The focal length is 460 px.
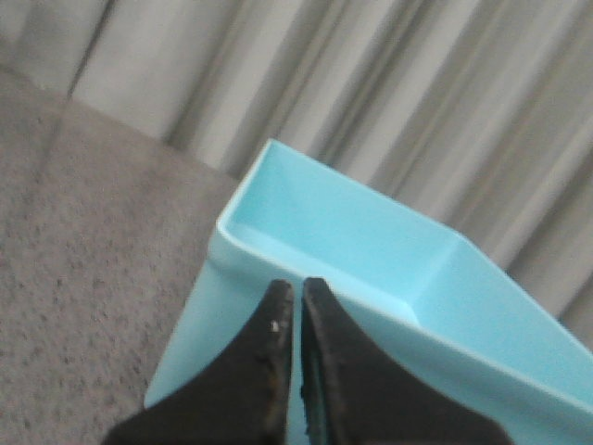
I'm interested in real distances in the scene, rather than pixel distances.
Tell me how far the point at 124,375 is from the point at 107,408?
2.2 cm

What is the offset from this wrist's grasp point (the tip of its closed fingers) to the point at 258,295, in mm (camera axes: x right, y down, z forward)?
(-15, 3, 66)

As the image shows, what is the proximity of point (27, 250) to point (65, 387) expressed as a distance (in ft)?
0.358

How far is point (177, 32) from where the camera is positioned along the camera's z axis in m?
0.605

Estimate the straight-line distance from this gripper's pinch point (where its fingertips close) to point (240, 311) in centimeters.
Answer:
7.3

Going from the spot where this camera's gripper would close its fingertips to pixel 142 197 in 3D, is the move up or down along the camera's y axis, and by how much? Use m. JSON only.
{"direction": "up", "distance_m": 0.040}

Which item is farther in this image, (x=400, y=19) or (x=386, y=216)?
(x=400, y=19)

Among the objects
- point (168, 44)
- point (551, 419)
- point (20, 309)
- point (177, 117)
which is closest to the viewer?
point (551, 419)

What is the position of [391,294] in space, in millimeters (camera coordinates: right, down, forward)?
(103, 99, 501)

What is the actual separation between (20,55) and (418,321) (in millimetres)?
594

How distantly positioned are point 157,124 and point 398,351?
0.537m

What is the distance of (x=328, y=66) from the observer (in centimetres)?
65.7

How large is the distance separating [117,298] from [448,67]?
21.13 inches

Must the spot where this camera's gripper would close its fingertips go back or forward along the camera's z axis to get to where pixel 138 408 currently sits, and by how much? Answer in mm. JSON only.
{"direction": "forward", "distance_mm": 97}

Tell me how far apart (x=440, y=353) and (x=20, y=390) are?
0.174 meters

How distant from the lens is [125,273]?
1.003ft

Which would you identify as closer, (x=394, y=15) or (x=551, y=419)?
(x=551, y=419)

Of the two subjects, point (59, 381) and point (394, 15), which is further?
point (394, 15)

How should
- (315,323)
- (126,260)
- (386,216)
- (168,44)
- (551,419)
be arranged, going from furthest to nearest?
(168,44) → (386,216) → (126,260) → (551,419) → (315,323)

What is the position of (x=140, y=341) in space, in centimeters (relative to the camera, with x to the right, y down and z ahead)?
(-8.6, 7.6, 25.3)

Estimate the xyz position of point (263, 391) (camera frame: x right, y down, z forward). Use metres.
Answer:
(-0.005, 0.026, 0.063)

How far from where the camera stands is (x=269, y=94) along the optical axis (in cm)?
65.0

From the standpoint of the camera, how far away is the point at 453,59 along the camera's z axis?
0.632m

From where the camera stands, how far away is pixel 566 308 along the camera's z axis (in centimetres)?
71.1

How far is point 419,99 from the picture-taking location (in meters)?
0.637

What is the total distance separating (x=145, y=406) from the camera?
209mm

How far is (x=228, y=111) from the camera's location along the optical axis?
648mm
